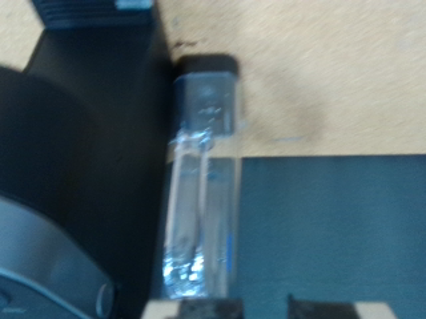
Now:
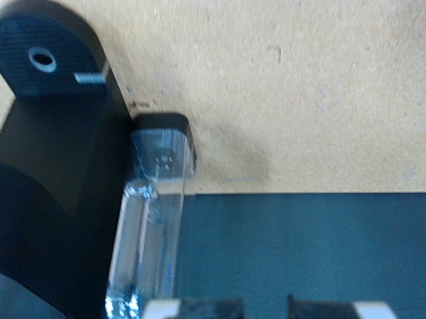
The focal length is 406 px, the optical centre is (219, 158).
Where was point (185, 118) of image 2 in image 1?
[237, 61]
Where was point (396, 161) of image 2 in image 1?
out of view
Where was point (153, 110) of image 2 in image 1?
[200, 52]
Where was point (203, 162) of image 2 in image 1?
[248, 118]
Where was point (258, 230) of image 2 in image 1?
[309, 196]
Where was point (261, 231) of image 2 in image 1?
[312, 198]
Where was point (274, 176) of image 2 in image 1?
[329, 134]
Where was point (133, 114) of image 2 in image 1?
[176, 57]
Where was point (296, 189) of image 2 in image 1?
[350, 151]
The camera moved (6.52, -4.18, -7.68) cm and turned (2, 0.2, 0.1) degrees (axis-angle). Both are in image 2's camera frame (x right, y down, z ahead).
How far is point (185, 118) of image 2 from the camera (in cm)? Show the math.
Same point in image 1: (237, 61)
Lens distortion: small
With the camera's turn undone = (237, 61) rotated by (-2, -0.2, -0.1) degrees = (235, 76)
Disparity in x = 235 − 185 = 50 px
Pixels from centre = 235 − 219 = 16 px
Depth = (focal length × move right − pixels from centre × move ahead) ÷ disparity = (406 × 6.52 − 16 × (-7.68)) ÷ 50 = (2647.12 − (-122.88)) ÷ 50 = 2770 ÷ 50 = 55.4 cm
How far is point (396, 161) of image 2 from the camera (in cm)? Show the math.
Same point in image 1: out of view, so can't triangulate
Depth by eye ≈ 60.9 cm
